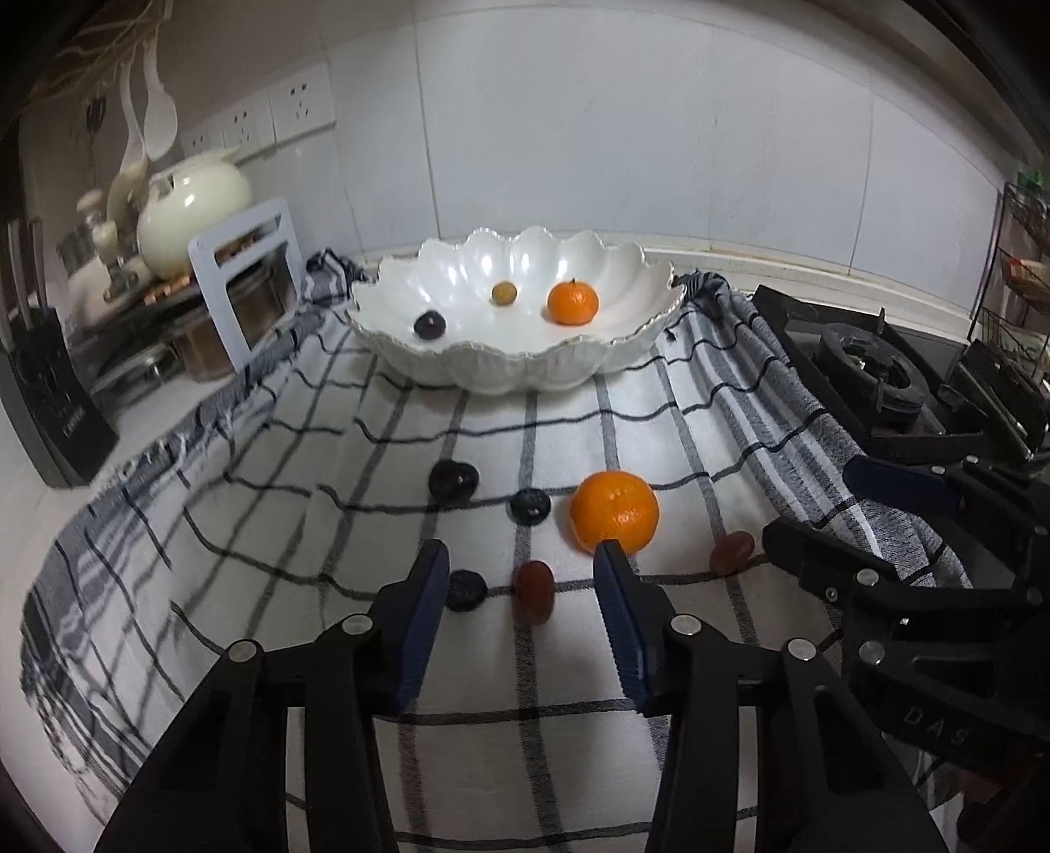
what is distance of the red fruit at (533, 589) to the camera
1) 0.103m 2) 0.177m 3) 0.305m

2

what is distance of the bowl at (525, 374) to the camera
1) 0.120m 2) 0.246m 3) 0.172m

2

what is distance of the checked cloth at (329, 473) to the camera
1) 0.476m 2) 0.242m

2

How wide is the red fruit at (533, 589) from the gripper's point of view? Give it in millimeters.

21mm

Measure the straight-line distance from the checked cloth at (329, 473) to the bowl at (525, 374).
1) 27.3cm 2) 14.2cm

2

